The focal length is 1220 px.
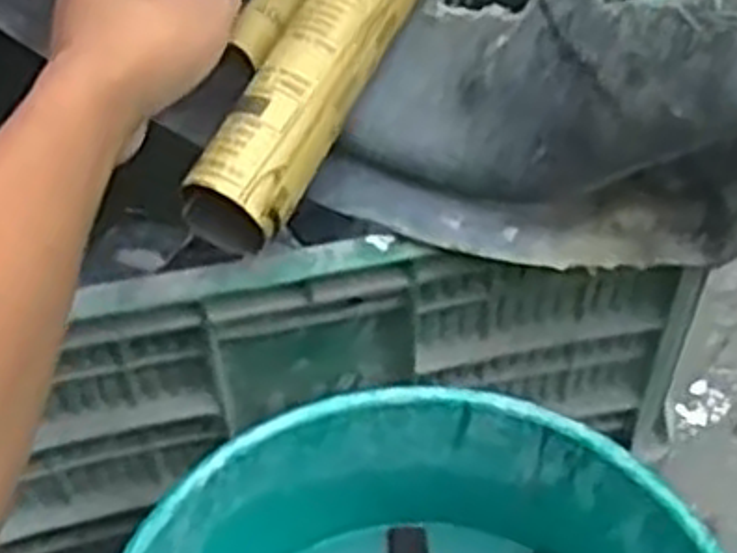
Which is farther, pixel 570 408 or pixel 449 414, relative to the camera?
pixel 570 408

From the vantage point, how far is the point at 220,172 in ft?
1.703

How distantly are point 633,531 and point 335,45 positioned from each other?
25.8cm

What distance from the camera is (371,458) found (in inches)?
23.26

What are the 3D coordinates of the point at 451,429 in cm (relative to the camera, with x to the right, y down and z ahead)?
(3.9, 7.2, 58.0)

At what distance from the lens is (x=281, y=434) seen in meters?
0.555

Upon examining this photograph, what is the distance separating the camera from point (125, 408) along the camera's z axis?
0.639m

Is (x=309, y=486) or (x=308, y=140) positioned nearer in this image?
(x=308, y=140)

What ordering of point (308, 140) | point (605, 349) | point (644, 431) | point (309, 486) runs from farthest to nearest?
1. point (644, 431)
2. point (605, 349)
3. point (309, 486)
4. point (308, 140)

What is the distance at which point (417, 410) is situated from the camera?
572 mm

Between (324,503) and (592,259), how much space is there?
182 mm

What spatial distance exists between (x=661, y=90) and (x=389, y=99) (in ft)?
0.494

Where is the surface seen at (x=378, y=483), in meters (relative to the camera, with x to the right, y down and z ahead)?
(0.005, 0.103, 0.613)

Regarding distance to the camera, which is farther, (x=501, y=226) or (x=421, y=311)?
(x=421, y=311)

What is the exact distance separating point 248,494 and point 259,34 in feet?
0.709

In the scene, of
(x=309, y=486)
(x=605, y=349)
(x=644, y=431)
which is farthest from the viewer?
(x=644, y=431)

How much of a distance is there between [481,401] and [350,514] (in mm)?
108

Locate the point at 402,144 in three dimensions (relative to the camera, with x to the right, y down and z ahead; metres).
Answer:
(0.016, -0.062, 0.575)

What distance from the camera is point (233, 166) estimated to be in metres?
0.519

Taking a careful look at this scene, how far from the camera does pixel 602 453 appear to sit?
1.781 feet

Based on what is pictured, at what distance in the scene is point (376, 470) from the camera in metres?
0.599

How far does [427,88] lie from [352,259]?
0.091 meters

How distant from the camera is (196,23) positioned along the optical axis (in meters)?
0.490
